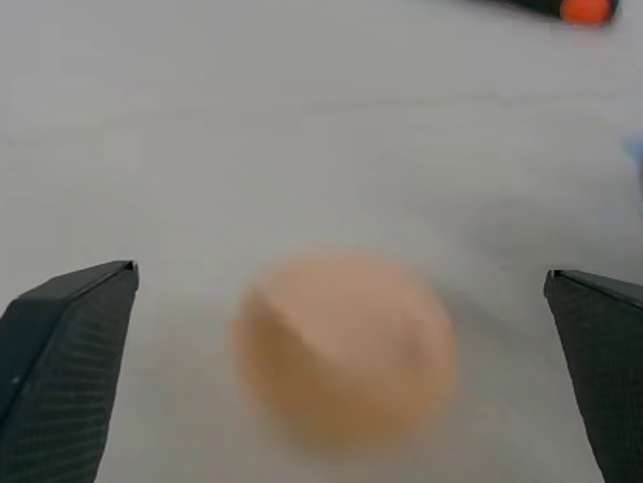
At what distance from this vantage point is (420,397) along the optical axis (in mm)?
130

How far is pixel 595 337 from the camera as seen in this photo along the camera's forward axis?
8.8 centimetres

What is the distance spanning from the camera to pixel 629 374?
0.079 m

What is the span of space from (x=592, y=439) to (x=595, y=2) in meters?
0.337

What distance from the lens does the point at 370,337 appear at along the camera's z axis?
0.425ft

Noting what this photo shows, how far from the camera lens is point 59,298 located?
7.4 cm

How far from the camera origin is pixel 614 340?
83mm

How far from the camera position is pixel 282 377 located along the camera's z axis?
0.131m

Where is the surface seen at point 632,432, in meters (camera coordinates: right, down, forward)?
(0.039, 0.024, 0.077)

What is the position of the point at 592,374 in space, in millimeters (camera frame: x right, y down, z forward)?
(39, 19, 88)

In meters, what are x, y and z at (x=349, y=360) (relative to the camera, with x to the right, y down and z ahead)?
(0.006, 0.025, 0.126)

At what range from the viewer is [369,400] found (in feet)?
0.407

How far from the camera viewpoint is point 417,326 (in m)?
0.133
